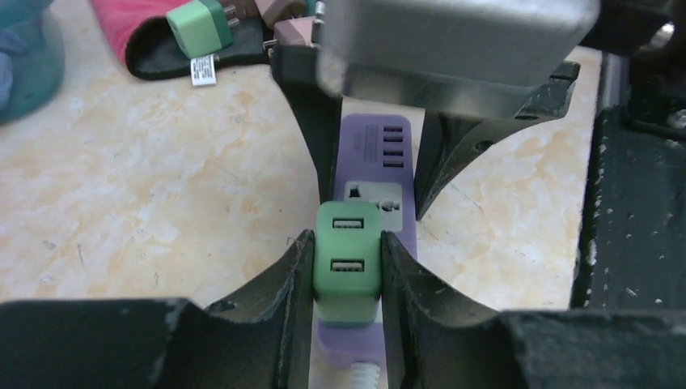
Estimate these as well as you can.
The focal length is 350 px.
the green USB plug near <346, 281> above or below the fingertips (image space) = below
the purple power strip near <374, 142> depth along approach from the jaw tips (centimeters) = 8.7
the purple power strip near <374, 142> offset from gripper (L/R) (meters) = right by 0.016
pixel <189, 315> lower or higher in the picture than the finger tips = lower
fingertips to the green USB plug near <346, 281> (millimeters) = 28
